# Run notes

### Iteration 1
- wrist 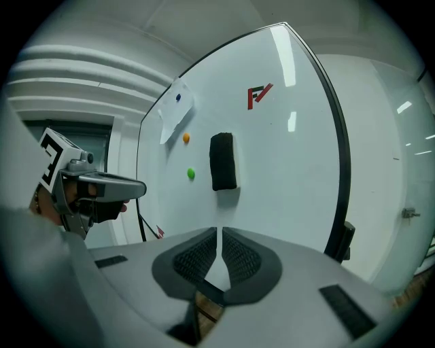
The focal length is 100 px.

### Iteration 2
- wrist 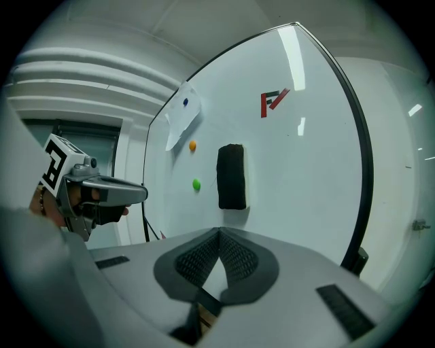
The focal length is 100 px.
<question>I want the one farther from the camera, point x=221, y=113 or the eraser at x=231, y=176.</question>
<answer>Point x=221, y=113</answer>
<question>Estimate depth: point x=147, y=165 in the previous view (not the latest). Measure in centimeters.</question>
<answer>Approx. 57.4 cm</answer>
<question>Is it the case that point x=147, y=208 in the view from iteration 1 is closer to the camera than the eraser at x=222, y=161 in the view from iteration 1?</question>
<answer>Nope</answer>
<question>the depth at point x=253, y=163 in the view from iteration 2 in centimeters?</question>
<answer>Approx. 17.8 cm</answer>
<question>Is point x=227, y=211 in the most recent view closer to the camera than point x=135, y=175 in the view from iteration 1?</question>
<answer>Yep</answer>
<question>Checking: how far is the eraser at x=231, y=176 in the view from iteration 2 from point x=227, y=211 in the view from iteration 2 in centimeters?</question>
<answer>Approx. 8.7 cm</answer>
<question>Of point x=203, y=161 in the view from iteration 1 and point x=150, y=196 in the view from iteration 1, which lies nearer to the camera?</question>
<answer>Point x=203, y=161 in the view from iteration 1</answer>
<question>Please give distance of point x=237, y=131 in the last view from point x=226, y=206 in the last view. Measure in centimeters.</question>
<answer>Approx. 15.2 cm</answer>
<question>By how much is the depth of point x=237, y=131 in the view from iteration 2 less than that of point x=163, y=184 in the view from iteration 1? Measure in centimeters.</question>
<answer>21.9 cm</answer>
